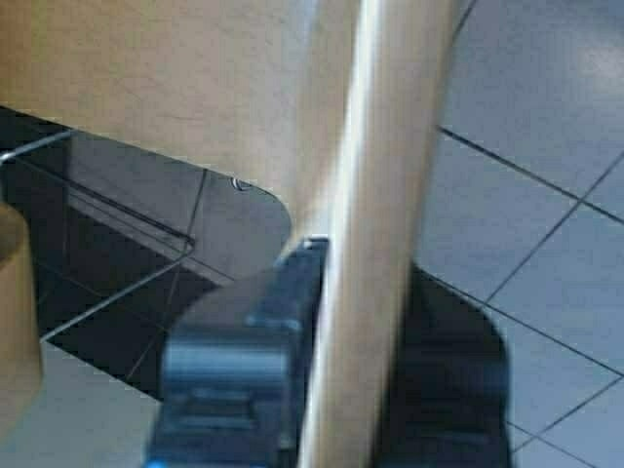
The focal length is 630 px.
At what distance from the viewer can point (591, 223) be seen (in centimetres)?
99.0

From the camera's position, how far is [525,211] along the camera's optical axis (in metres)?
1.010

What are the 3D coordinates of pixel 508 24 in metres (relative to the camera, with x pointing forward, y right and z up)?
(0.832, 0.223, 0.254)

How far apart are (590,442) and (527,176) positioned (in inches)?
27.70

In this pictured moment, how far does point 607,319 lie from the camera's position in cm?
110.8

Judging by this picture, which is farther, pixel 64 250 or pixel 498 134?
pixel 64 250

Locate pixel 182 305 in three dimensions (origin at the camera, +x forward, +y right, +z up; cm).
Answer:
(140.1, -34.5, -19.5)

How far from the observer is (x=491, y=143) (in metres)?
0.950

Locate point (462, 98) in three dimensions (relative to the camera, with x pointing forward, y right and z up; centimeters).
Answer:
(91.7, 17.9, 17.2)

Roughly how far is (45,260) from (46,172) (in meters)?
0.294

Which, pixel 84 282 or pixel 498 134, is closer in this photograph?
pixel 498 134

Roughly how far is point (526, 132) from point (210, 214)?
0.596 meters

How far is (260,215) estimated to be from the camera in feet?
3.828

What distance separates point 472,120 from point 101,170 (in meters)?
0.684

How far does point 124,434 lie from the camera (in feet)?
4.230

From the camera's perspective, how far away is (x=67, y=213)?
127.7 centimetres

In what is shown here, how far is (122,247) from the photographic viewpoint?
4.230 ft

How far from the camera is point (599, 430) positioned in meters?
1.314

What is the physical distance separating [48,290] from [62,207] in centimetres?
23.2

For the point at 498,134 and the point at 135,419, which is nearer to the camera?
the point at 498,134

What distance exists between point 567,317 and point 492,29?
0.556 metres
